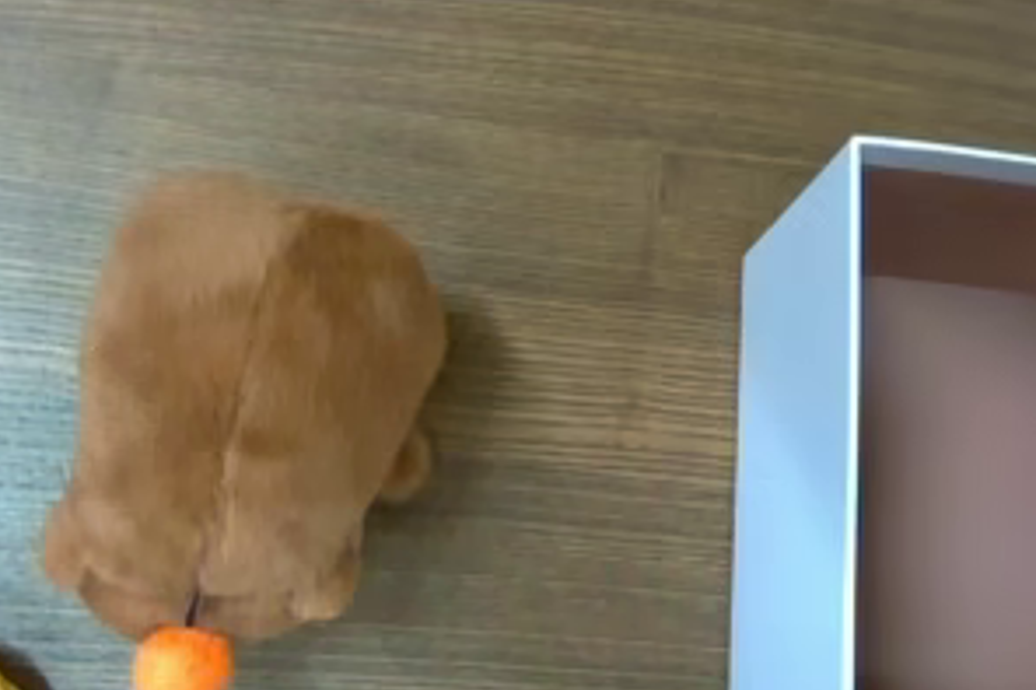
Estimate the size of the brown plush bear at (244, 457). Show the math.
Physical size ~ 9.9 cm
Edge pixels: (209, 624), (301, 196)
Size in the image = sqrt((301 - 209)**2 + (624 - 196)**2) = 438 px
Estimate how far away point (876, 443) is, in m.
0.344
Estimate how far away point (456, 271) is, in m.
0.333
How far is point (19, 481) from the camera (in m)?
0.304
